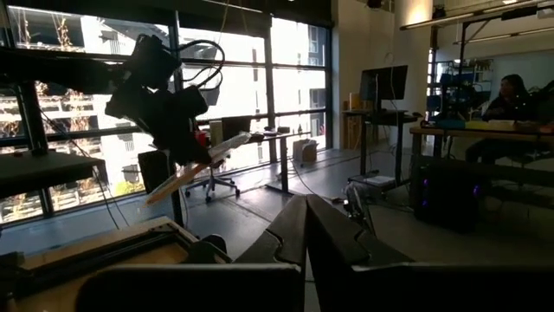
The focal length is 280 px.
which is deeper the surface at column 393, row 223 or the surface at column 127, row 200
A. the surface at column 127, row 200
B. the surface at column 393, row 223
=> A
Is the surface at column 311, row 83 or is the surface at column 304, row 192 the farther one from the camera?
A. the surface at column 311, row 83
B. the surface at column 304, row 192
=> A
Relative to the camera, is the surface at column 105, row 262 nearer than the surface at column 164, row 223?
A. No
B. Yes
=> B
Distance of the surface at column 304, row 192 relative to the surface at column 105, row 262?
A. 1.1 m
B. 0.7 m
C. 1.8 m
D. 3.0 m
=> D
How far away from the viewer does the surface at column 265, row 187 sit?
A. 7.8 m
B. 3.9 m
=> B
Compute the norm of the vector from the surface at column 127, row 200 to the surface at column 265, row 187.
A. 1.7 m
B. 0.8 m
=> A
